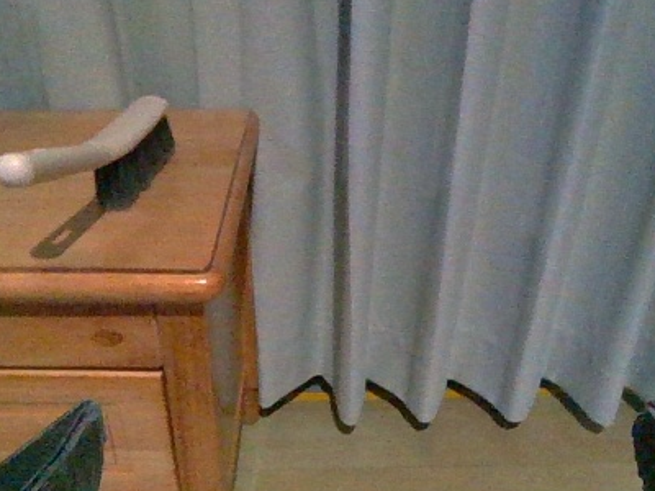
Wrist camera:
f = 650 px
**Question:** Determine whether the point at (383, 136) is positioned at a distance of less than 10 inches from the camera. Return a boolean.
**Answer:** false

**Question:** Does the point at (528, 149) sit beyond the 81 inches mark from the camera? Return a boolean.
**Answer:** false

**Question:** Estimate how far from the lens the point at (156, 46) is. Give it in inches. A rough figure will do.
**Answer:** 32 inches

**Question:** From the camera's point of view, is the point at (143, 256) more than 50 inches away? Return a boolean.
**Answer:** false

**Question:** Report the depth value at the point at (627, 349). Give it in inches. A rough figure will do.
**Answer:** 39 inches

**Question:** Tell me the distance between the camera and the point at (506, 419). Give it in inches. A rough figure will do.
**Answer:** 42 inches

